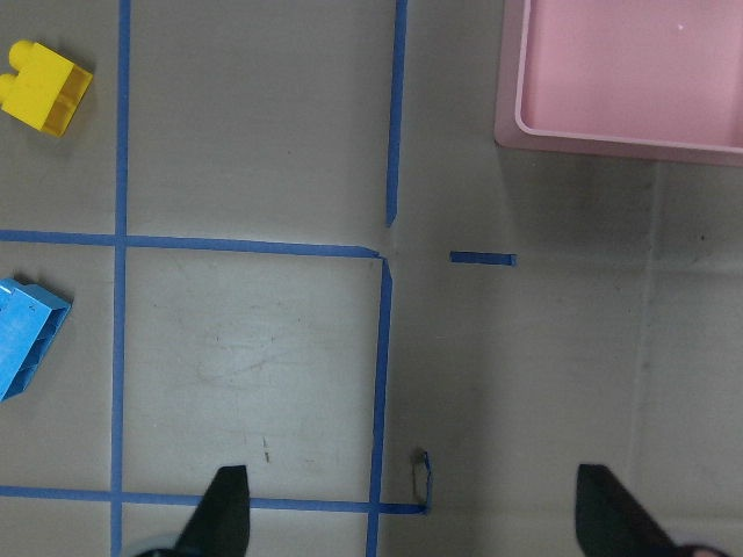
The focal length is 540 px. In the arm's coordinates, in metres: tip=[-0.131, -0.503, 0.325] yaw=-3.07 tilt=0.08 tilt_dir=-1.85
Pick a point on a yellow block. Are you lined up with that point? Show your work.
Yellow block: pixel (45, 87)
Where the gripper would land: (381, 331)
Error right in the picture ≈ -0.272 m
Error up in the picture ≈ 0.211 m
Picture right, in the arm's axes = (cos(yaw), sin(yaw)) = (cos(-3.07), sin(-3.07)) = (-0.997, -0.072)
Picture up, in the arm's axes = (-sin(yaw), cos(yaw)) = (0.072, -0.997)
Move = error right × picture right + error up × picture up = -0.272 × (-0.997, -0.072) + 0.211 × (0.072, -0.997) = (0.286, -0.191) m
Target = tip + move = (-0.131, -0.503) + (0.286, -0.191) = (0.155, -0.694) m
Length of the move = √(0.286² + (-0.191)²) = 0.344 m
Lined up (within 0.02 m)? 0.344 ≥ 0.02, so no
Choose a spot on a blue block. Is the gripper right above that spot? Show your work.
Blue block: pixel (27, 337)
Where the gripper would land: (381, 331)
Error right in the picture ≈ -0.298 m
Error up in the picture ≈ 0.005 m
Picture right, in the arm's axes = (cos(yaw), sin(yaw)) = (cos(-3.07), sin(-3.07)) = (-0.997, -0.072)
Picture up, in the arm's axes = (-sin(yaw), cos(yaw)) = (0.072, -0.997)
Move = error right × picture right + error up × picture up = -0.298 × (-0.997, -0.072) + 0.005 × (0.072, -0.997) = (0.297, 0.016) m
Target = tip + move = (-0.131, -0.503) + (0.297, 0.016) = (0.166, -0.487) m
Length of the move = √(0.297² + 0.016²) = 0.297 m
Lined up (within 0.02 m)? 0.297 ≥ 0.02, so no
